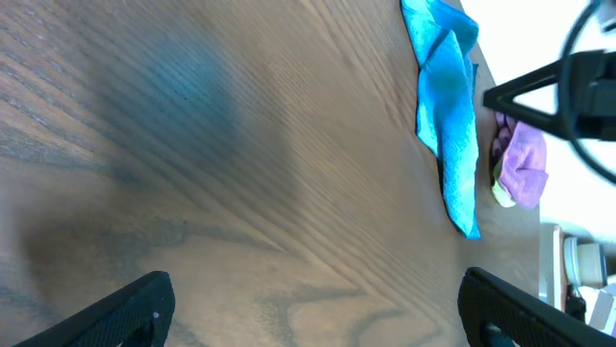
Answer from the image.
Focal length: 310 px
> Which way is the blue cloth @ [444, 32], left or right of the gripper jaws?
Right, I think.
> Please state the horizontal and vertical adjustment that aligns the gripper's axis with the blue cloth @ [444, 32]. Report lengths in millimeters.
It's 171 millimeters right and 60 millimeters up in the gripper's frame.
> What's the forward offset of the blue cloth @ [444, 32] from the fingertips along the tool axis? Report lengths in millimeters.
The blue cloth @ [444, 32] is 368 millimeters ahead.
